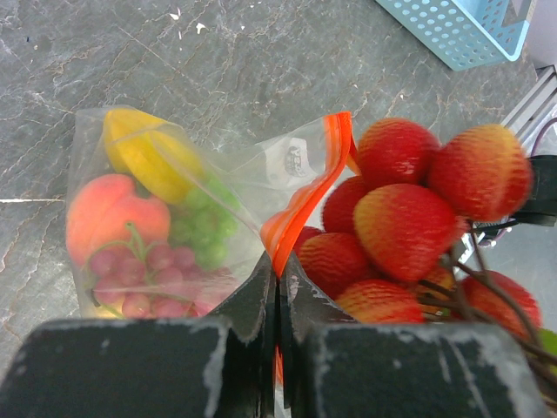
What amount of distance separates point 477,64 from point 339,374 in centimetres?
55.2

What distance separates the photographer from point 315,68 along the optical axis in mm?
399

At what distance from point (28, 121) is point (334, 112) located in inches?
12.20

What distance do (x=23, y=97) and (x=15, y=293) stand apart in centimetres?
16.4

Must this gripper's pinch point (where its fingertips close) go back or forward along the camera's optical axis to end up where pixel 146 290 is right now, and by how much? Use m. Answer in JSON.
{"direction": "forward", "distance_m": 0.129}

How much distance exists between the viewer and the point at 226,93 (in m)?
0.354

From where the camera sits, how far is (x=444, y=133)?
0.506m

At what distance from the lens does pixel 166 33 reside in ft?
1.062

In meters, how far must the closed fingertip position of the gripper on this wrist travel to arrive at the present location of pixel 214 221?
0.162

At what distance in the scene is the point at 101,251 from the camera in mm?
279

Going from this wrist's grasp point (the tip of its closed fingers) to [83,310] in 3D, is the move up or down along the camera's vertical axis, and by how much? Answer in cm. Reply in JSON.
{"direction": "down", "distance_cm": 7.3}

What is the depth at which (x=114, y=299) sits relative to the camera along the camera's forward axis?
282mm

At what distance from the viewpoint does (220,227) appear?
30.1cm

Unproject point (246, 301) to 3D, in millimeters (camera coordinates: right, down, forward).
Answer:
(-10, 24, 87)

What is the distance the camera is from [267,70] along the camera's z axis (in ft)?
1.224

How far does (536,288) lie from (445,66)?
0.460m

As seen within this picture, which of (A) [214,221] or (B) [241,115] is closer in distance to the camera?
(A) [214,221]

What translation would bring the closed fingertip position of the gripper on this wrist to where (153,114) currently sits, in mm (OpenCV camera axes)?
(-122, -109, 174)

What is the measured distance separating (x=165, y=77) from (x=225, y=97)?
6.1cm

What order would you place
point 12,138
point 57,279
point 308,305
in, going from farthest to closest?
point 57,279 > point 12,138 > point 308,305

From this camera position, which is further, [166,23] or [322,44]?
[322,44]

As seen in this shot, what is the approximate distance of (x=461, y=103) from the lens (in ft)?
1.703

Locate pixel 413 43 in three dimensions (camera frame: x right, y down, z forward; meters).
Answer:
(0.180, -0.229, 0.466)

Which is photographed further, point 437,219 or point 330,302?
point 437,219

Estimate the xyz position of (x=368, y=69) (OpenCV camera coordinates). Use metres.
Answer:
(0.109, -0.179, 0.435)

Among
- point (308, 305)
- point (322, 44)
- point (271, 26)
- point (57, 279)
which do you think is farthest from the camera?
point (322, 44)

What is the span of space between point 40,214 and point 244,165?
0.624 ft
